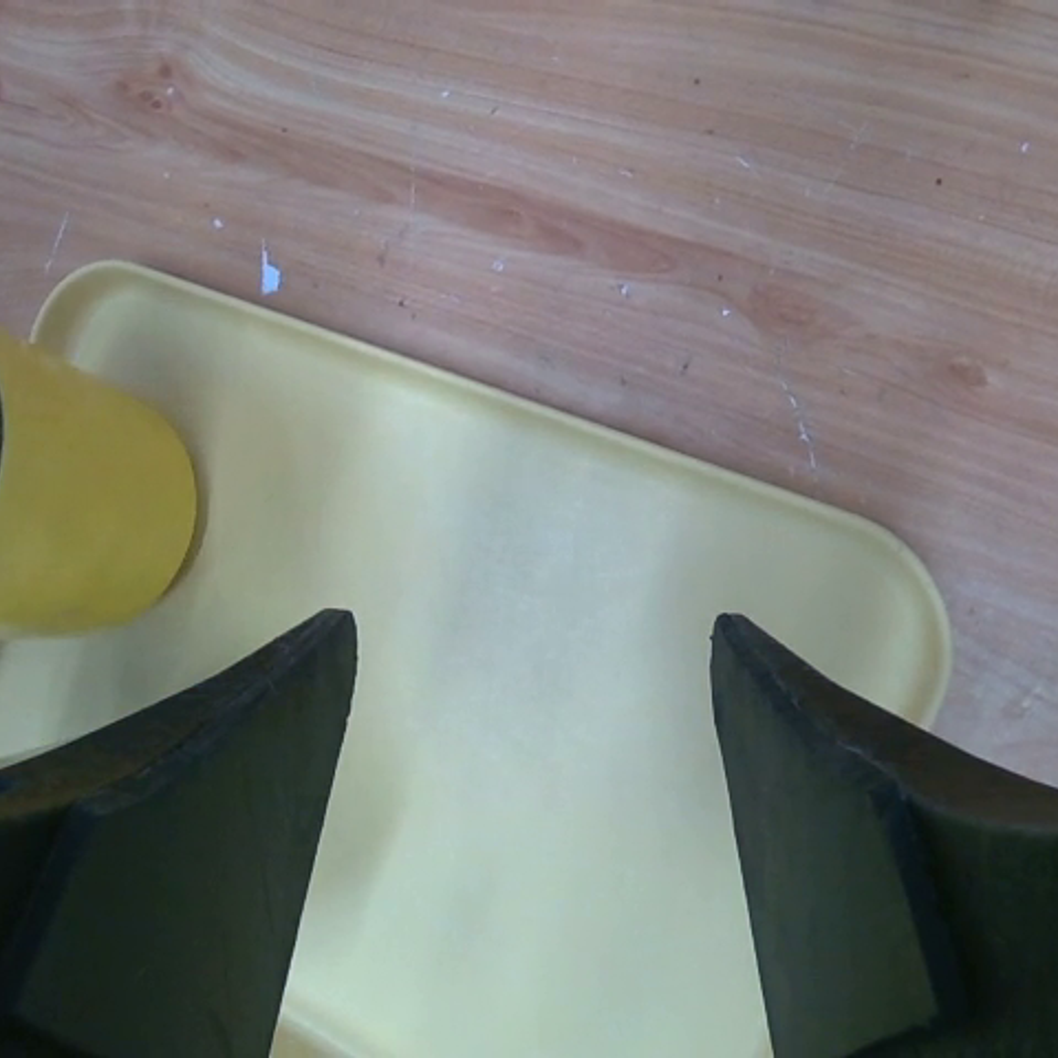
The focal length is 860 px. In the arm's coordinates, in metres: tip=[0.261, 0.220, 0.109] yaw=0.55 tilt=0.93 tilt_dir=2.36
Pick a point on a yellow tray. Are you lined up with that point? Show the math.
Yellow tray: pixel (525, 893)
Spot straight below the gripper: (645, 601)
Error right in the image ≈ -0.037 m
Error up in the image ≈ -0.087 m
Image right, in the arm's axes = (cos(yaw), sin(yaw)) = (cos(0.55), sin(0.55)) = (0.853, 0.523)
Image up, in the arm's axes = (-sin(yaw), cos(yaw)) = (-0.523, 0.853)
Move = error right × image right + error up × image up = -0.037 × (0.853, 0.523) + (-0.087) × (-0.523, 0.853) = (0.014, -0.094) m
Target = tip + move = (0.261, 0.220) + (0.014, -0.094) = (0.275, 0.126) m
Distance to move = √(0.014² + (-0.094)²) = 0.095 m
Lined up (within 0.02 m)? 0.095 ≥ 0.02, so no
